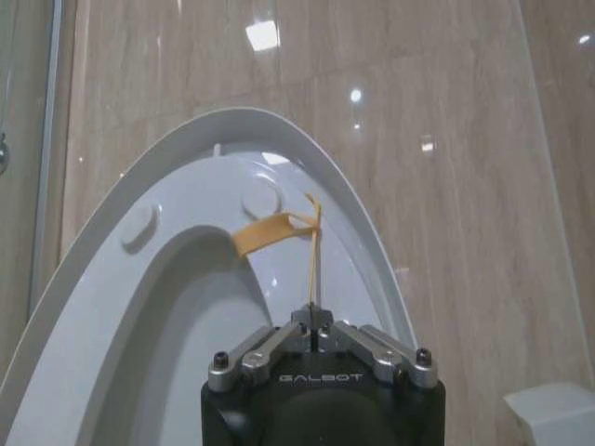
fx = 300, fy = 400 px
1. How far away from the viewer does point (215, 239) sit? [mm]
~285 mm
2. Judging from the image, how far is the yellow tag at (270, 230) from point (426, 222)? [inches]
~14.1 in
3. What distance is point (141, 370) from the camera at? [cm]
~27.9 cm
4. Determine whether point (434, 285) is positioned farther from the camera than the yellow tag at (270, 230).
yep
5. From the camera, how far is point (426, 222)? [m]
~0.515 m
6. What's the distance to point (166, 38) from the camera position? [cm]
~74.9 cm
